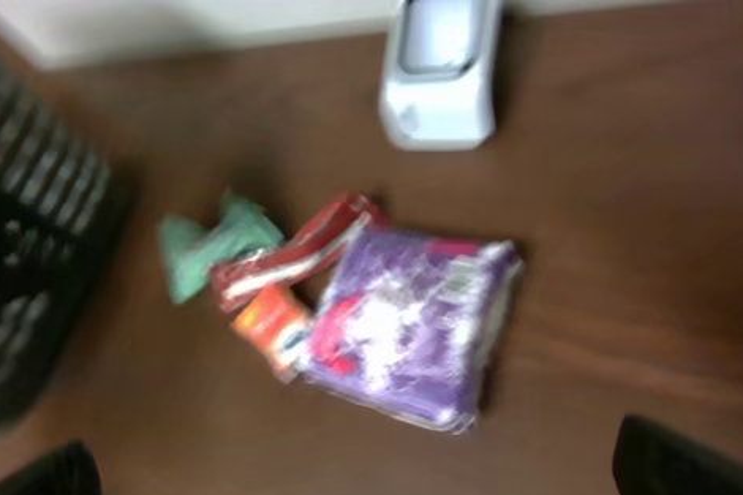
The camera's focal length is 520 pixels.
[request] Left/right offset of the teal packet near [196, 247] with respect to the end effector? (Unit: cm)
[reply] Left by 14.0 cm
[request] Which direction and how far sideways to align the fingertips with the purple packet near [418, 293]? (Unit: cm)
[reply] Right by 5.0 cm
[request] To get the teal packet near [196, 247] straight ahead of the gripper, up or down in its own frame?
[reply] Down
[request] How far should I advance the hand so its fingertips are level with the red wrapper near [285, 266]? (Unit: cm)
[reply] 34.3 cm
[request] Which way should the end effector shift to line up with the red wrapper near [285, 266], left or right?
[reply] Left
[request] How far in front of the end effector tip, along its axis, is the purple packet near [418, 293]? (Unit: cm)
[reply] 24.3 cm
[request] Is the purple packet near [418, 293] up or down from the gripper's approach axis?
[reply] Down
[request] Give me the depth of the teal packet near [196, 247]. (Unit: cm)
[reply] 48.8 cm
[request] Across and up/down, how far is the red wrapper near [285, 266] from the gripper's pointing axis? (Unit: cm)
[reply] Left by 5.2 cm, down by 10.3 cm
